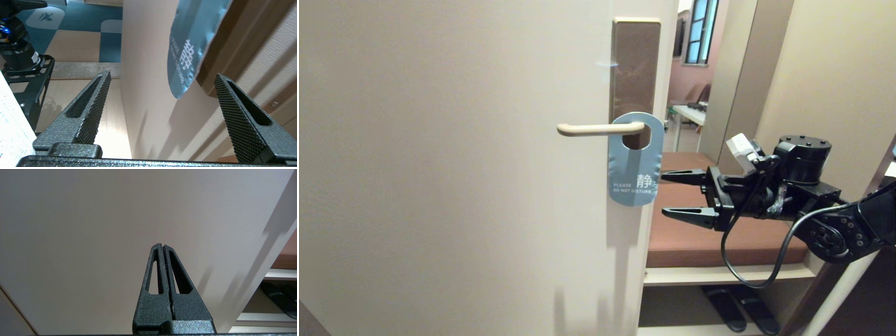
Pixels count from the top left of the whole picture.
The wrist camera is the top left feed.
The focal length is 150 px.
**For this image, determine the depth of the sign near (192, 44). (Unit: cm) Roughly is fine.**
13 cm

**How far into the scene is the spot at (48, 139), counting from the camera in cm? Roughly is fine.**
7 cm

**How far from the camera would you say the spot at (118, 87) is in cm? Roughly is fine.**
136 cm

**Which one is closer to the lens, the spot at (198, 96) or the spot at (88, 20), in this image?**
The spot at (198, 96)

